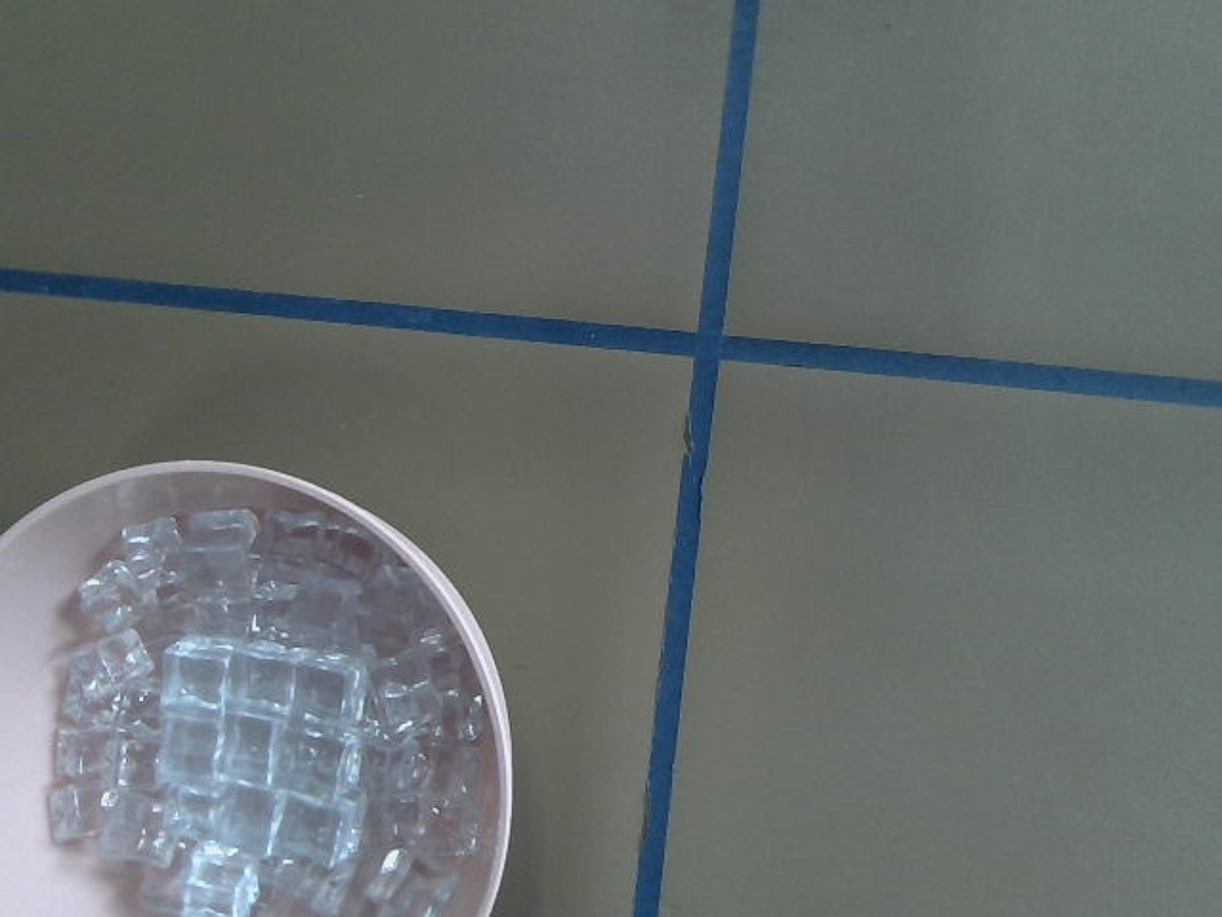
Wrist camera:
**Question:** open gripper how much for the ice at (117, 660)?
**Answer:** about 0.7 in

**Question:** How long is the ice at (117, 660) at its longest point?
**Answer:** about 1.1 in

